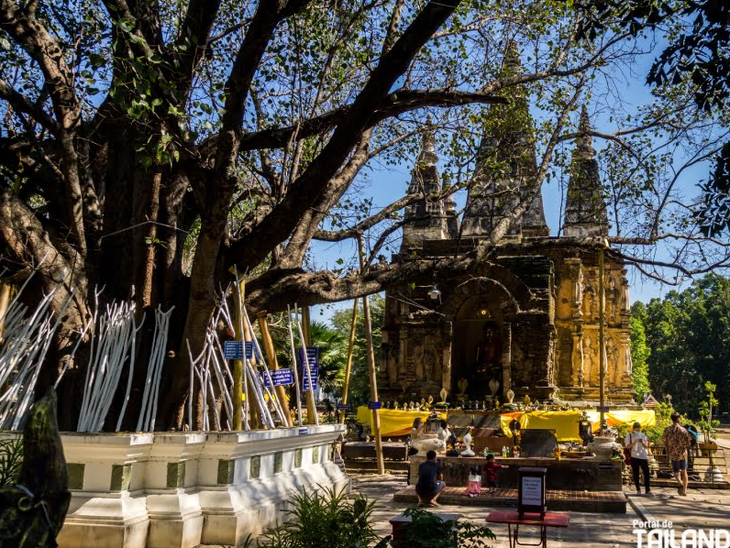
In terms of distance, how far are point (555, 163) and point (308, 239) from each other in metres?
4.75

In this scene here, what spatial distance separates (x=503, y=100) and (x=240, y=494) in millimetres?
5037

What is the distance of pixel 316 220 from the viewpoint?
9.71m

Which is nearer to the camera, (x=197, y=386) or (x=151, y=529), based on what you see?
(x=151, y=529)

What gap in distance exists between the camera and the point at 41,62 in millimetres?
8017

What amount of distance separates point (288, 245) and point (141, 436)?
3.49m

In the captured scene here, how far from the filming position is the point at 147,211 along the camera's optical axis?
9042 mm

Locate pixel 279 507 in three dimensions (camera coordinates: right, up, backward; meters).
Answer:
(-0.93, -2.52, -8.09)

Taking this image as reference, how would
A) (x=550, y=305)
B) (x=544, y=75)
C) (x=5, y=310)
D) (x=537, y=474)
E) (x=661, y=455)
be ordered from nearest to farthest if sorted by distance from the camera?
(x=537, y=474) → (x=5, y=310) → (x=544, y=75) → (x=661, y=455) → (x=550, y=305)

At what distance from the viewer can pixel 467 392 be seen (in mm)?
25650

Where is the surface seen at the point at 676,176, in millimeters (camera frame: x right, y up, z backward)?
(3589, 1126, -8603)

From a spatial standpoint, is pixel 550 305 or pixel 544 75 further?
pixel 550 305

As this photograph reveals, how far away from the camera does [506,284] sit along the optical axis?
24018 mm

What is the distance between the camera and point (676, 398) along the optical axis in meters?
58.2

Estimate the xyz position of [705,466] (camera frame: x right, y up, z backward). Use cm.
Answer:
(820, -464, -1800)

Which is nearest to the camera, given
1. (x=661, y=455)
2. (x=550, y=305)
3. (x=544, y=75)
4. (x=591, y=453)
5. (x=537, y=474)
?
(x=537, y=474)

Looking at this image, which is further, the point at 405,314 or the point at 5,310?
the point at 405,314

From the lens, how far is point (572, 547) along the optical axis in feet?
25.2

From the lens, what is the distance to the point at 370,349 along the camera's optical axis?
1521cm

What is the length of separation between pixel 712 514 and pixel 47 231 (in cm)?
933

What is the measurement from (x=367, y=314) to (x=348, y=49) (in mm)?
5954

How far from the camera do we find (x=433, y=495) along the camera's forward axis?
1039 centimetres

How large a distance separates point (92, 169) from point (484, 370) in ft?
60.9
